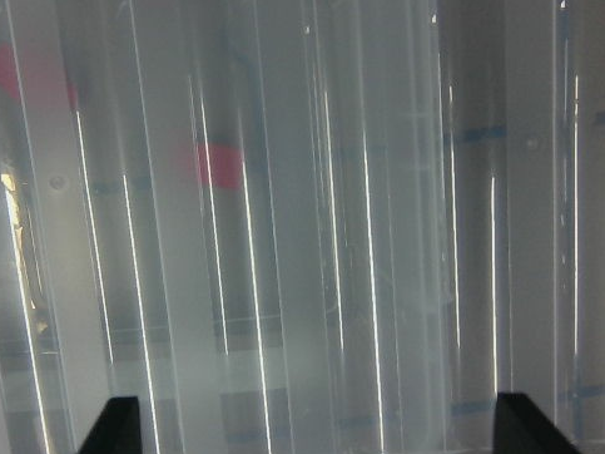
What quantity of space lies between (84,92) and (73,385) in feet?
0.51

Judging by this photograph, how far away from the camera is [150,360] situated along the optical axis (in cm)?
30.8

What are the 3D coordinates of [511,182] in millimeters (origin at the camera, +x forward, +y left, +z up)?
(300, -107, 23)

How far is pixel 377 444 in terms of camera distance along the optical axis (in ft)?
1.07

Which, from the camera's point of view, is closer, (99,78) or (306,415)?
(99,78)

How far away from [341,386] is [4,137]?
0.710 ft

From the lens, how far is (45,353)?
0.999 ft

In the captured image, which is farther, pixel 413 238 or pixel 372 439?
pixel 372 439

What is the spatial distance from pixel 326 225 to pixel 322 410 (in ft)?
0.34

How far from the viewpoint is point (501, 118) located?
292 millimetres

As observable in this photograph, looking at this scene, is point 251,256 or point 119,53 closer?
point 119,53

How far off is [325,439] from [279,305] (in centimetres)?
8.0

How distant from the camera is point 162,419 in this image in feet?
1.03

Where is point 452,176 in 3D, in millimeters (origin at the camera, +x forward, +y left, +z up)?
(297, -76, 26)

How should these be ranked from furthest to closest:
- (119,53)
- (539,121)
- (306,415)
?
1. (306,415)
2. (539,121)
3. (119,53)

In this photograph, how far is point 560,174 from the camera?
0.985 ft

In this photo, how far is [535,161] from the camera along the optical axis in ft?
0.98

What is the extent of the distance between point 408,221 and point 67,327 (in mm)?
187

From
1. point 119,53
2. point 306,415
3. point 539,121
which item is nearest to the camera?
point 119,53

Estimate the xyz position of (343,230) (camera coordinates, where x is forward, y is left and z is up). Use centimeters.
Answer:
(30.0, -2.1, -0.2)

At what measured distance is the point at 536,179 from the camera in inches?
11.82

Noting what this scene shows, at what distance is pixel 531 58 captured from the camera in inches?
11.28

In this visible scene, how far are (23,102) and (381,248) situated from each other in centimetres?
19.4
